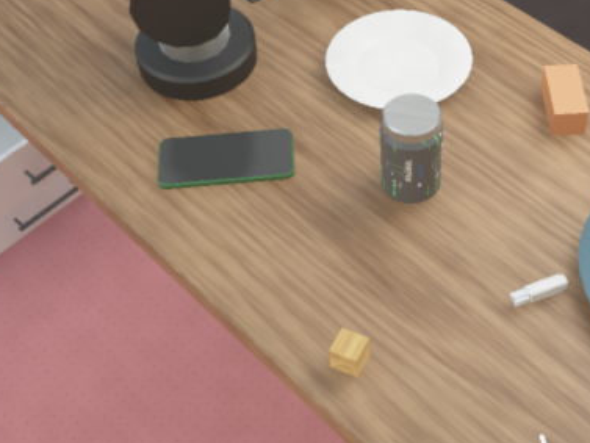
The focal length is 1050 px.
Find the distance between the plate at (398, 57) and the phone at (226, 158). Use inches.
9.6
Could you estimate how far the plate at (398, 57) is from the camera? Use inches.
47.8
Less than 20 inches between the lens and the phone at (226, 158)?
no
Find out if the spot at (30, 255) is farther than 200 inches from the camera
no
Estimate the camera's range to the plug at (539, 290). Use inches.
38.6
